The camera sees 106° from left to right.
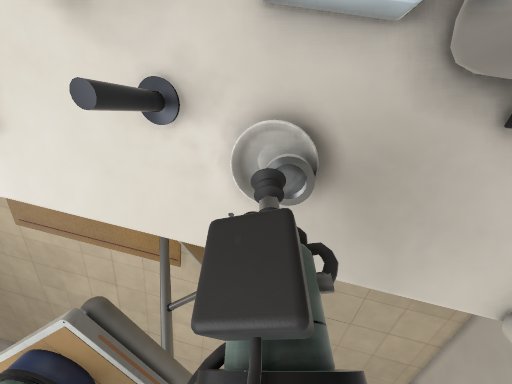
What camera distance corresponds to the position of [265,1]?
190 millimetres

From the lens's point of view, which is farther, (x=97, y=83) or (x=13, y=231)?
(x=13, y=231)

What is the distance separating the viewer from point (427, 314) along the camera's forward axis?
4.607ft

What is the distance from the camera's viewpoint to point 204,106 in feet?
0.788

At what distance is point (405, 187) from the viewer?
0.785 ft

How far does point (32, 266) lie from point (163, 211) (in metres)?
2.734

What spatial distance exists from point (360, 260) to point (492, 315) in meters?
0.214

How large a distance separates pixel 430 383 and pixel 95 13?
2.667 metres

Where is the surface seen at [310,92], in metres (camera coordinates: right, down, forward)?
(0.061, -0.112, 0.217)

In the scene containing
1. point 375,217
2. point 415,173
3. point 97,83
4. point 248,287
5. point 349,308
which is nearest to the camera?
point 248,287

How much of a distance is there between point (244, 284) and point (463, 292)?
40.0 cm

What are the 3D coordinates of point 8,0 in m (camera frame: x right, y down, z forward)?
(-0.295, -0.228, 0.230)

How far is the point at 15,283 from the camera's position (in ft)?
6.848

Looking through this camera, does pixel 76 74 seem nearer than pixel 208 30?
No

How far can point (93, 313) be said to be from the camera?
1.267 feet

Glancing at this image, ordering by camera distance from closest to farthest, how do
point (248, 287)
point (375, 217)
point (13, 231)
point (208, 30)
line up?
point (248, 287) < point (208, 30) < point (375, 217) < point (13, 231)

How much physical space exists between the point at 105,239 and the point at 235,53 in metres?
1.933

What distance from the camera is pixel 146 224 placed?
0.325 meters

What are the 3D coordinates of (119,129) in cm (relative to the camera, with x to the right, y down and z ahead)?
(-19.1, -8.7, 26.9)

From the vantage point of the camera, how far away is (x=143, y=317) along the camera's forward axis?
6.421 feet

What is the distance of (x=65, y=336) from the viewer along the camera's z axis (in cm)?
36.2

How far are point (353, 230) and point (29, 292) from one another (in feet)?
11.048

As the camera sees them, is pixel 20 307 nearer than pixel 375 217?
No
